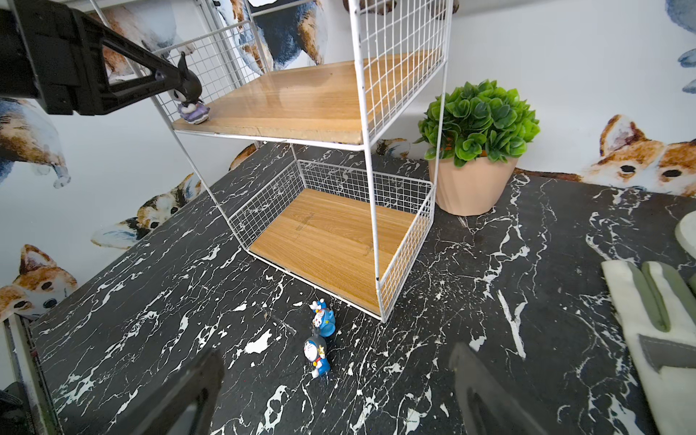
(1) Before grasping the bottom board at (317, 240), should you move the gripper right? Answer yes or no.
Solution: No
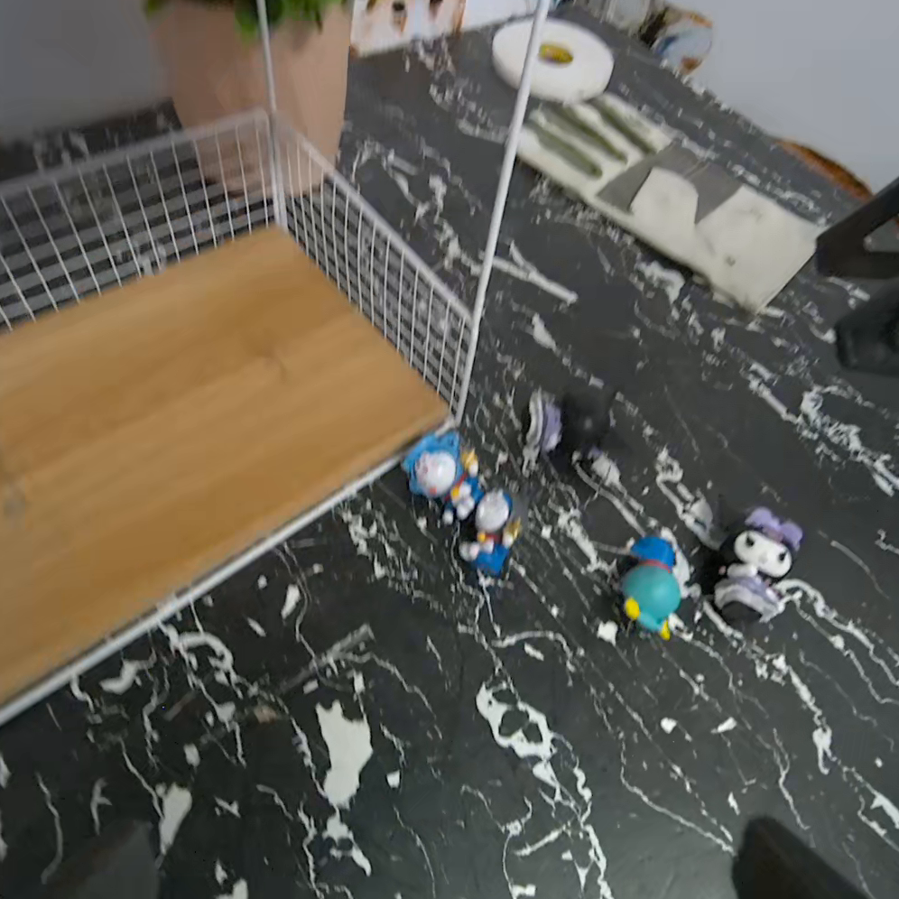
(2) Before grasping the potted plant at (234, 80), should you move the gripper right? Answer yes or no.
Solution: No
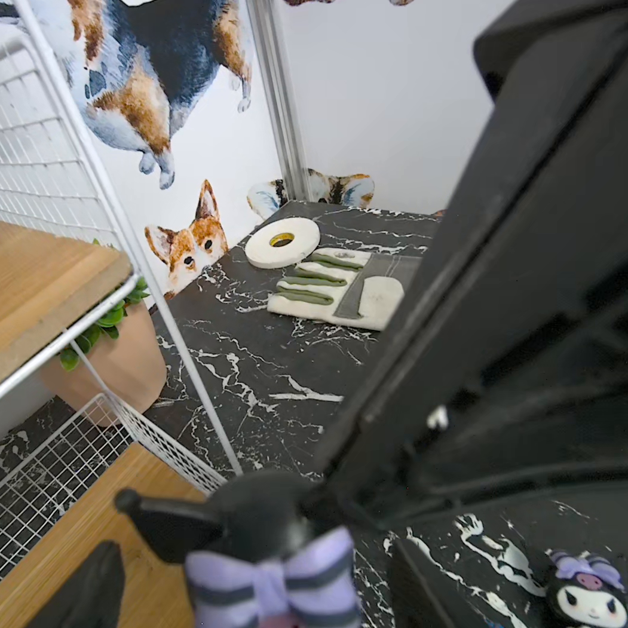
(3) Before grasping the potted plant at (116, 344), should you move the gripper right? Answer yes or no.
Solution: No
